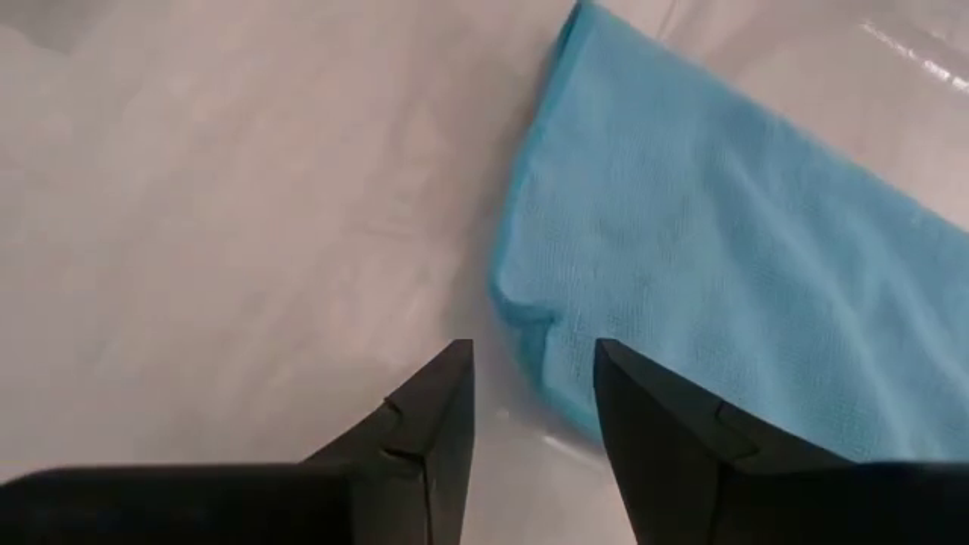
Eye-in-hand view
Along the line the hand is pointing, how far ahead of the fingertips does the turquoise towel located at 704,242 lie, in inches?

Roughly 3.0 in.

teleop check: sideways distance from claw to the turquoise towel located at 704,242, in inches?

Probably 2.7 in right.

